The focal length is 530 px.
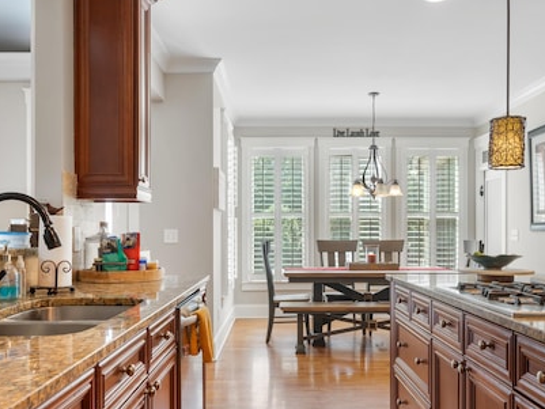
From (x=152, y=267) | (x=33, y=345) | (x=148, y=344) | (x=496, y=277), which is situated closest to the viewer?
(x=33, y=345)

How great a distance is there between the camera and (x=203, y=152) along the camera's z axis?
5.01m

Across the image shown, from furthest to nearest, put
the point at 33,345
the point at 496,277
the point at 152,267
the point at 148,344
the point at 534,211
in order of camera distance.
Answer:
1. the point at 534,211
2. the point at 152,267
3. the point at 496,277
4. the point at 148,344
5. the point at 33,345

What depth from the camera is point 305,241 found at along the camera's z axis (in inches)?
291

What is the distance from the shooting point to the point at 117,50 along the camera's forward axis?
2743 millimetres

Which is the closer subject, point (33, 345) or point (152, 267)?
point (33, 345)

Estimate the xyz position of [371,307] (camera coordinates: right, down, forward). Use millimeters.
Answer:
(964, 1004, 5067)

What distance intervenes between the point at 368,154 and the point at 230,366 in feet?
13.0

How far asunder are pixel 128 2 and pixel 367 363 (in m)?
3.52

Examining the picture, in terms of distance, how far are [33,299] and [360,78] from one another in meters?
4.35

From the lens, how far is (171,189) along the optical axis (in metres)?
4.99

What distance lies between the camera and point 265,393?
151 inches

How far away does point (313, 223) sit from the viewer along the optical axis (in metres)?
7.41

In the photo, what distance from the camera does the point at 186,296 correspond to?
2.39 m

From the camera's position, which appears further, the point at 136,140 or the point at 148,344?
the point at 136,140

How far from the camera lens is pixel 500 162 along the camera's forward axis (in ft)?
8.20

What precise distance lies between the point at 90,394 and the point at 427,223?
6832 mm

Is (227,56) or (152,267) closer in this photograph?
(152,267)

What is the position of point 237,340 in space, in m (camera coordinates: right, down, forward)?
(-0.38, 1.49, 5.74)

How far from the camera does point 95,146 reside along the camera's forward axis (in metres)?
2.74

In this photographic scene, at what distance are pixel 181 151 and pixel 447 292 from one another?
3433mm

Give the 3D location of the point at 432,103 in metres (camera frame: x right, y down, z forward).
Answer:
(2.02, -1.26, 6.70)

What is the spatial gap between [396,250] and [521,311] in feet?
15.1
